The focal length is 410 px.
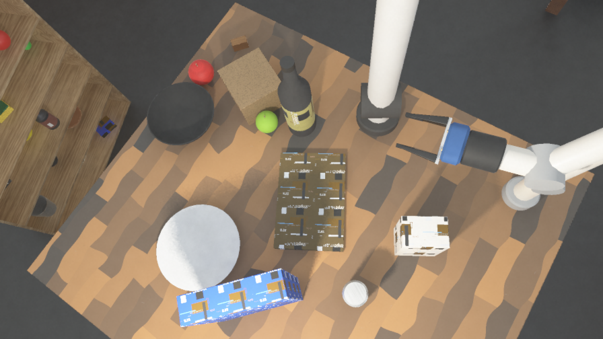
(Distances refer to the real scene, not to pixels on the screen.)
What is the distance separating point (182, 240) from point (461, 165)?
0.73 m

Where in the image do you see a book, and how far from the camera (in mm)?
[310, 202], 1027 mm

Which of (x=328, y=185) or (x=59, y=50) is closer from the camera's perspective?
(x=328, y=185)

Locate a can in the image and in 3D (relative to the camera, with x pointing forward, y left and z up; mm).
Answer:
(355, 293), at (838, -109, -253)

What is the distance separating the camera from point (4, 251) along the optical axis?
6.322 feet

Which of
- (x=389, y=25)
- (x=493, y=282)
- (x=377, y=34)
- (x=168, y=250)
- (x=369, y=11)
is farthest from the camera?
(x=369, y=11)

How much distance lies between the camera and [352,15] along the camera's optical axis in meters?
2.13

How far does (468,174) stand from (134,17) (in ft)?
6.64

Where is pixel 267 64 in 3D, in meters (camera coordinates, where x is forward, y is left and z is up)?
(1.073, 0.089, 0.275)

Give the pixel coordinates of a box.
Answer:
[421,235]

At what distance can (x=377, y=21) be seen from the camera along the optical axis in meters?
0.69

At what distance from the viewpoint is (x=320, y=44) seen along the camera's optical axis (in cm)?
118.8

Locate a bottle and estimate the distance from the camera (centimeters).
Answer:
(296, 99), 91.8 centimeters

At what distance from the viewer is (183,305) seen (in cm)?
73.1

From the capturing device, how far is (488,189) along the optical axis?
39.73 inches

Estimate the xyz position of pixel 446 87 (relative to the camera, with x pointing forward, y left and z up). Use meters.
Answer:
(1.954, -0.689, 0.388)

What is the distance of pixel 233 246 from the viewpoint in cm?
101.7

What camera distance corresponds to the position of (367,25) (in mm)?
2108

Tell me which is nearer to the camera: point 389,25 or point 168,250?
point 389,25

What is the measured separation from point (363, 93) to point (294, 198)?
0.31 meters

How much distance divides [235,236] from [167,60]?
147.0 centimetres
